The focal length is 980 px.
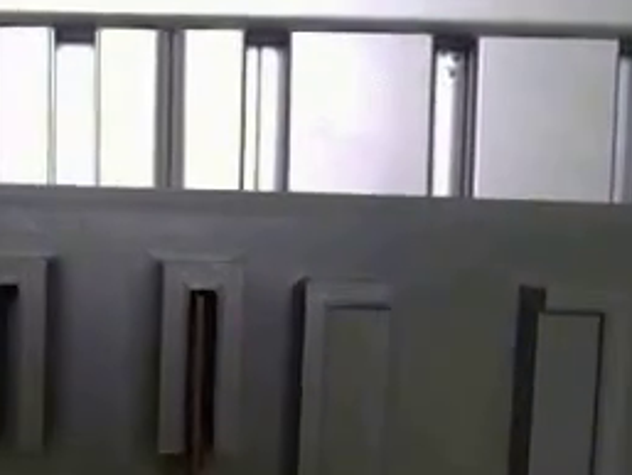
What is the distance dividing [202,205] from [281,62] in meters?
0.036

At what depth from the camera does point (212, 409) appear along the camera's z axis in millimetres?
188

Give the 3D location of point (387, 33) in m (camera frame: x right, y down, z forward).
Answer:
(0.014, -0.042, 0.214)

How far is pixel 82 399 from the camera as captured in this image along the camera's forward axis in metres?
0.189

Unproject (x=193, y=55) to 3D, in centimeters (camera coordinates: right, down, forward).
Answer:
(-2.6, -3.7, 20.5)

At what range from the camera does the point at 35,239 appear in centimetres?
18.7

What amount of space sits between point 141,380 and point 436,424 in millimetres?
61

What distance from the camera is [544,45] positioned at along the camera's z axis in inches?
8.67

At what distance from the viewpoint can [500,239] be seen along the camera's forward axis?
0.682 feet

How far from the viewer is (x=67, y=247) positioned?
0.189m

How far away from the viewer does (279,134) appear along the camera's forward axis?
0.209 metres

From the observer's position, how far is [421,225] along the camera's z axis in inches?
8.04

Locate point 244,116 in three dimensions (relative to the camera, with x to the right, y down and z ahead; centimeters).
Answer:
(-1.5, -2.5, 20.7)

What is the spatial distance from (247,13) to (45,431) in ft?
0.311

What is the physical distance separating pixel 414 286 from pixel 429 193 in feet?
0.074

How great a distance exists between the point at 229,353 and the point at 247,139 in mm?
48

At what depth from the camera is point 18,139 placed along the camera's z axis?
0.197 meters

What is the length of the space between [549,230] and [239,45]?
0.241ft
